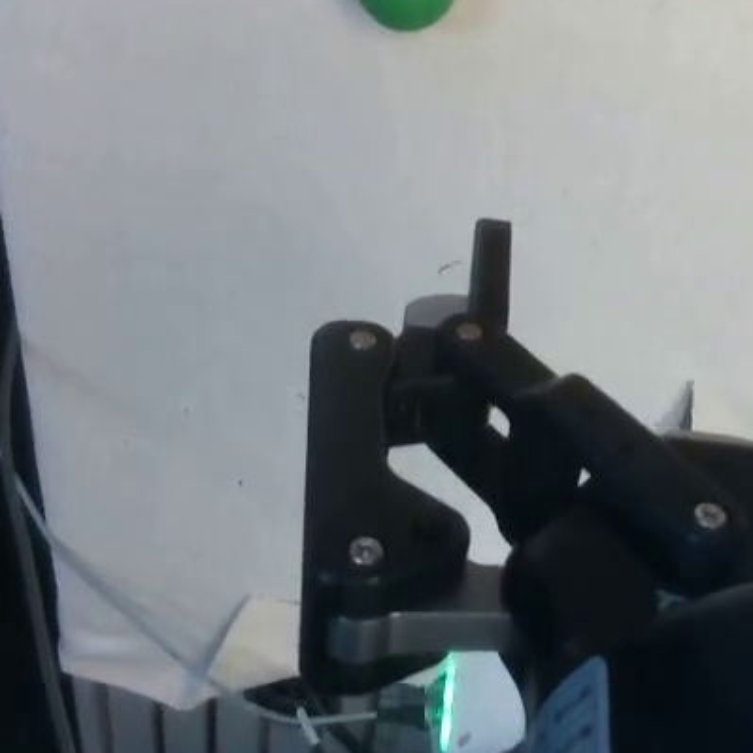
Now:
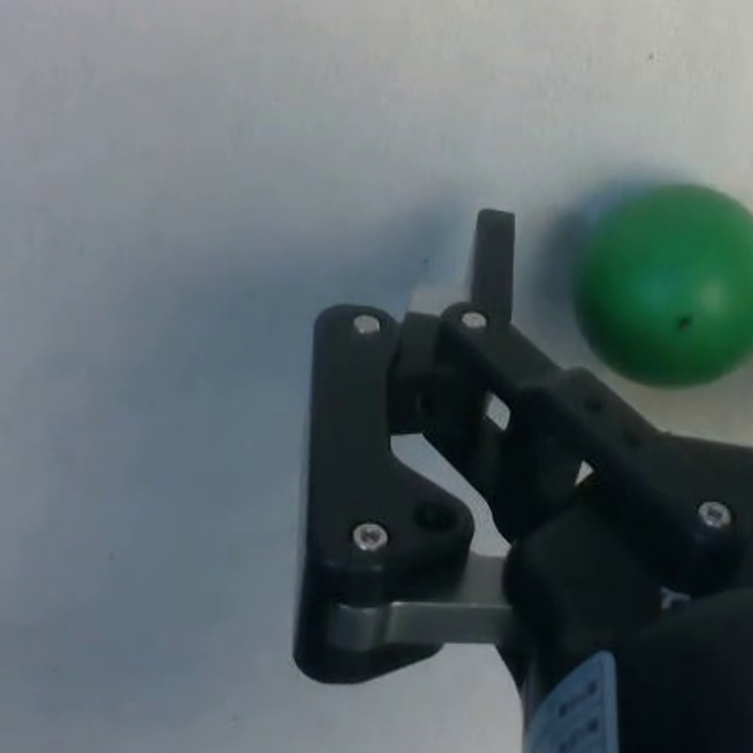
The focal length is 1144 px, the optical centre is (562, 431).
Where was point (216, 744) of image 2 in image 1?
[225, 314]
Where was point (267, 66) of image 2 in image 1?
out of view
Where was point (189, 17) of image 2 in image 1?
out of view
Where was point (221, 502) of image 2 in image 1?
[204, 141]
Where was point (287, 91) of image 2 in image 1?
out of view
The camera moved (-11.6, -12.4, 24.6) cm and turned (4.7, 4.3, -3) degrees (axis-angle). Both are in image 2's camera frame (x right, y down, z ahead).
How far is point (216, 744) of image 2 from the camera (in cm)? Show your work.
Match in image 1: (225, 314)
Lens distortion: small
With the camera's turn undone = (225, 314) rotated by (-4.7, -4.3, 3) degrees = (136, 386)
Shift in y = 386 - 744 = -358 px
Pixels from centre = 386 - 431 = -45 px
Depth = (focal length * move down - pixels from centre * move ahead) / shift = (1144 * (-12.4) - (-45) * 24.6) / (-358) = (-14185.6 - (-1107)) / (-358) = -13078.6 / (-358) = 36.5 cm
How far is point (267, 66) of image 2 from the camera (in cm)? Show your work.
Match in image 1: out of view, so can't triangulate
Estimated depth: about 23.6 cm
